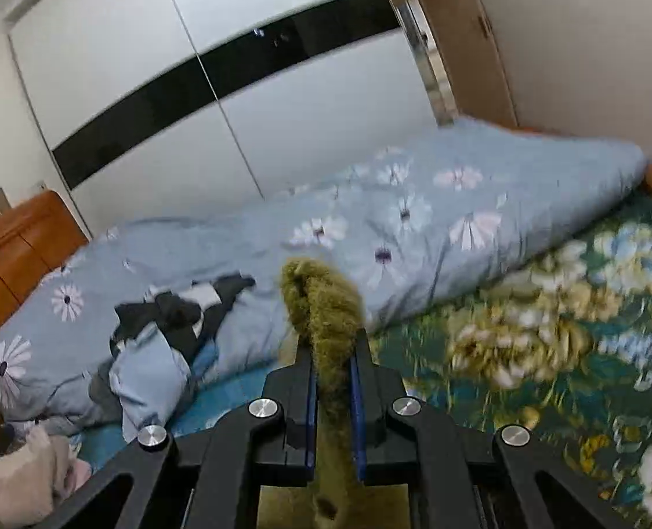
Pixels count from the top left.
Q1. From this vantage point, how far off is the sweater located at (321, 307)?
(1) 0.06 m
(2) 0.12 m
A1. (2) 0.12 m

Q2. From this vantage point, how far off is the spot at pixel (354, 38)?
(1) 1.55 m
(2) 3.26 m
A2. (1) 1.55 m

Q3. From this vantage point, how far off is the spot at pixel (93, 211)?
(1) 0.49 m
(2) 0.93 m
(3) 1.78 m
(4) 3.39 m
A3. (3) 1.78 m

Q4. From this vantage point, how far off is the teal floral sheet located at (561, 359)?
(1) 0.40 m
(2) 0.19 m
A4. (1) 0.40 m

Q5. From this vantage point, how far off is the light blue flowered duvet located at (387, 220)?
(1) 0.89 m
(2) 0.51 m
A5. (1) 0.89 m

